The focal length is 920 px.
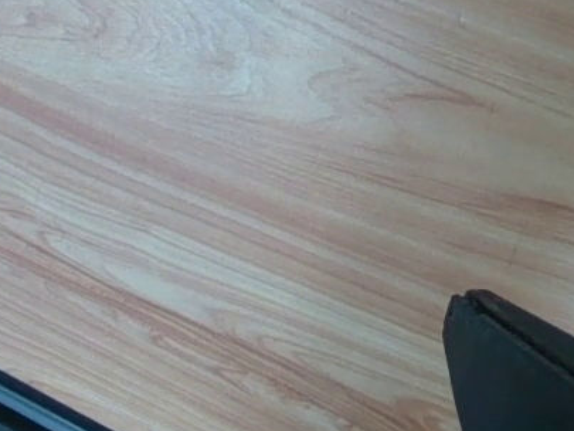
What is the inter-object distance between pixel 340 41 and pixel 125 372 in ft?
0.542

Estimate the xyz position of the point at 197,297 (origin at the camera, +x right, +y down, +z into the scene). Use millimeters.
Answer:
(-35, 31, 345)

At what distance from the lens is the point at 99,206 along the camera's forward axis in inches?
13.60

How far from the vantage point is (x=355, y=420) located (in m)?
0.341

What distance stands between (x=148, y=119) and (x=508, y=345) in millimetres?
223

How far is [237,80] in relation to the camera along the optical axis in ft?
1.012

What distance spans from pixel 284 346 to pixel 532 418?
229 mm

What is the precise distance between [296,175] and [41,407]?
0.170 meters

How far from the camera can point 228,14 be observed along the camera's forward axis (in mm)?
301

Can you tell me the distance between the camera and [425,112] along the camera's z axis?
29.2cm

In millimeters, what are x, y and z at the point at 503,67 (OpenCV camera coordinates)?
(63, -44, 279)

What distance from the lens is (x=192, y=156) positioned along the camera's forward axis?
1.066ft

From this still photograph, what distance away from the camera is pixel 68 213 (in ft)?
1.155

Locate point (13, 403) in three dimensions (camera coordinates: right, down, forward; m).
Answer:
(-0.123, 0.084, 0.401)

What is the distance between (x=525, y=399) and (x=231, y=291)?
227 mm

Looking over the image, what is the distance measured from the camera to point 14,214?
0.361 meters

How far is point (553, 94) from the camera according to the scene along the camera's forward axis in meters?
0.277
